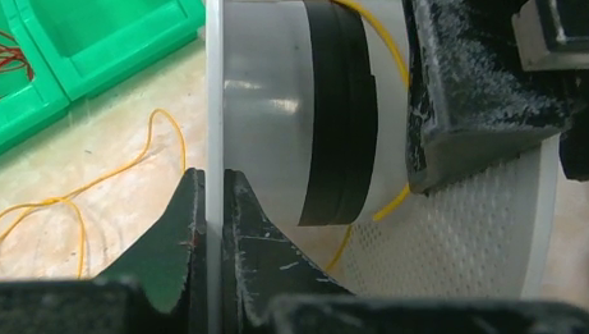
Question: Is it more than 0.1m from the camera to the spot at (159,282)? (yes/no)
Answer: No.

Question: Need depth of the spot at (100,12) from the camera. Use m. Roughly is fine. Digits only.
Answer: 0.50

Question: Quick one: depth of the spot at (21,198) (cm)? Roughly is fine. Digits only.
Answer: 37

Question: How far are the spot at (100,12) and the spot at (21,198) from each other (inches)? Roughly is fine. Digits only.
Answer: 8

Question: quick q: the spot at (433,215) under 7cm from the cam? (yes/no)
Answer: No.

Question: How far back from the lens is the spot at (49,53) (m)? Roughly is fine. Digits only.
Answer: 0.37

